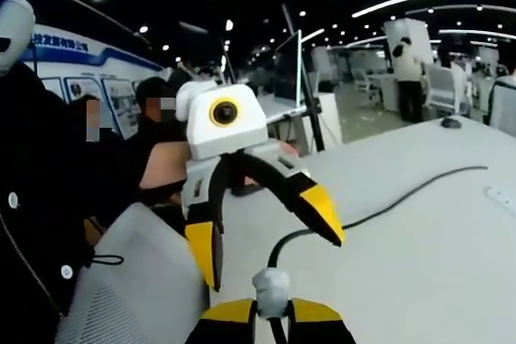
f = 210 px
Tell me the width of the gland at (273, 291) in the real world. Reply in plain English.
I'd say 0.018 m.

